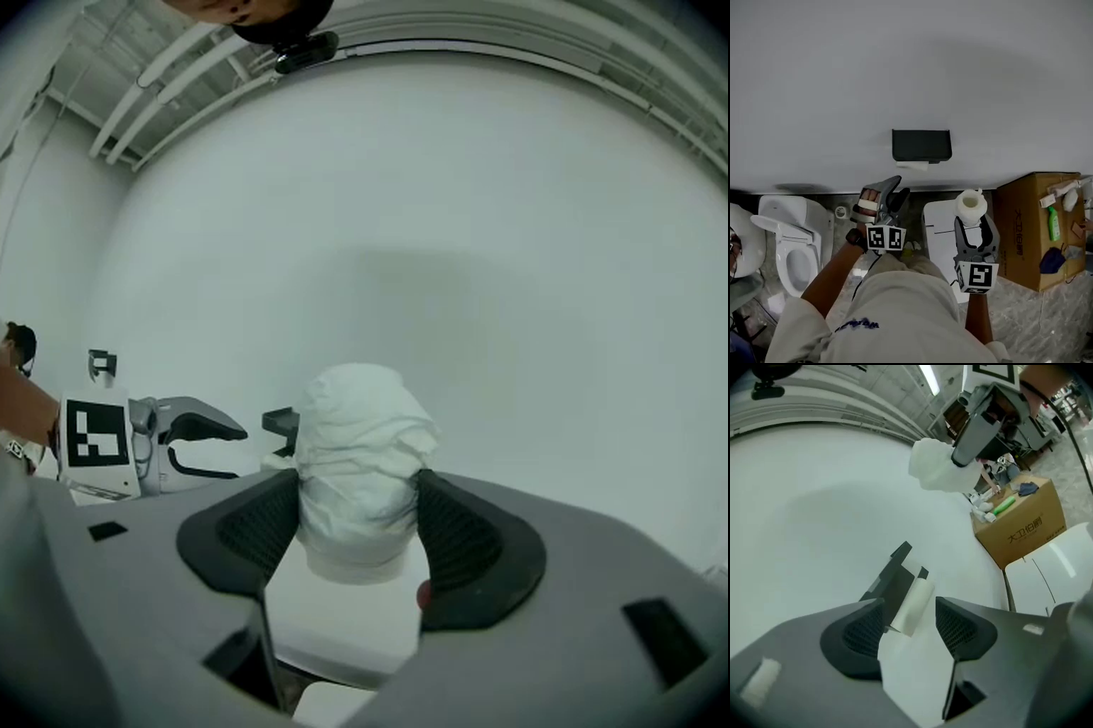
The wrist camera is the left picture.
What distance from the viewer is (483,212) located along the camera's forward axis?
327 mm

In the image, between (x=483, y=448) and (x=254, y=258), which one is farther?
(x=254, y=258)

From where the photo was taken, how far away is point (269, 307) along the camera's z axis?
412mm

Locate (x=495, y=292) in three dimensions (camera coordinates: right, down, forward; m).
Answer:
(0.221, -0.120, 0.320)

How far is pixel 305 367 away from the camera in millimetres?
387

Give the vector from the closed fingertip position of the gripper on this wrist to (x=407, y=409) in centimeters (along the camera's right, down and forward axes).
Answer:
(3.2, -2.8, 0.1)

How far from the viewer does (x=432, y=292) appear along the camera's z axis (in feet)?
1.127

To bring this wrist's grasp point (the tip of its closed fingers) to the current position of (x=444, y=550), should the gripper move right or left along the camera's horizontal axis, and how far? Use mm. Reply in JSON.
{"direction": "right", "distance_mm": 46}

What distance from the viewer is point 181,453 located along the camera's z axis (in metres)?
0.463

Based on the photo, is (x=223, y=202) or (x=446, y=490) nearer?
(x=446, y=490)

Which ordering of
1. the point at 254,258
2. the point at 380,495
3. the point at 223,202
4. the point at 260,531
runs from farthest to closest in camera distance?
1. the point at 223,202
2. the point at 254,258
3. the point at 380,495
4. the point at 260,531

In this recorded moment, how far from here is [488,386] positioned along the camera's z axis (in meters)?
0.317

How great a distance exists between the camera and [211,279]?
1.529 feet

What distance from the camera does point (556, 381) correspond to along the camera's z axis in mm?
290

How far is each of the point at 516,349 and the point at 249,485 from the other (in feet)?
1.259

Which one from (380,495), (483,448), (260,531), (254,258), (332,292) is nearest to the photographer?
(260,531)

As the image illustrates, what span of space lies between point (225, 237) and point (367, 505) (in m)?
0.667

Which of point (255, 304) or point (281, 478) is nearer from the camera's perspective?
point (281, 478)

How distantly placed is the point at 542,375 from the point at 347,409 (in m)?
0.358

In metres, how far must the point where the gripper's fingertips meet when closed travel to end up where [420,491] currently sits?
0.042

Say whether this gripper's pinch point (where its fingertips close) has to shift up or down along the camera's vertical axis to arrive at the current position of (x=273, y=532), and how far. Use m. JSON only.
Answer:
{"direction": "down", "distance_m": 0.028}

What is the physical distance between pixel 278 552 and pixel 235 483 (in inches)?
1.70

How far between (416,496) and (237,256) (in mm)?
585

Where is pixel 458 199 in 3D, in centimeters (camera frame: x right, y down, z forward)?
(18.5, -31.7, 33.8)

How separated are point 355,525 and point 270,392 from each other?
0.358 metres

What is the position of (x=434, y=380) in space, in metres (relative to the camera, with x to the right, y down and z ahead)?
(0.113, 0.026, 0.337)

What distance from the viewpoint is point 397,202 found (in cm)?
36.4
